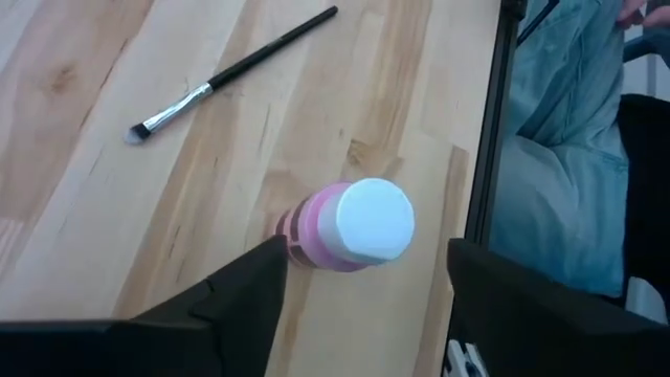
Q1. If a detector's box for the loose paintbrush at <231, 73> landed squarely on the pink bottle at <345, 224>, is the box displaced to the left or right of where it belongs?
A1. right

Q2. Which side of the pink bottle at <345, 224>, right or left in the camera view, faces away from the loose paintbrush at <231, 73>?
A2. right

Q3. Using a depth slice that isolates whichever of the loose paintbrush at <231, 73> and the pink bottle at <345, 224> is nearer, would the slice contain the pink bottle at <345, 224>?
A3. yes

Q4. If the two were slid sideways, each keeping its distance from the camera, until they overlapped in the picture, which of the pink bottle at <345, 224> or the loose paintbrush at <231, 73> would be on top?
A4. the pink bottle

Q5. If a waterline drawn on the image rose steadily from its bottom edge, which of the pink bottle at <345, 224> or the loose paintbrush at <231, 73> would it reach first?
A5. the pink bottle

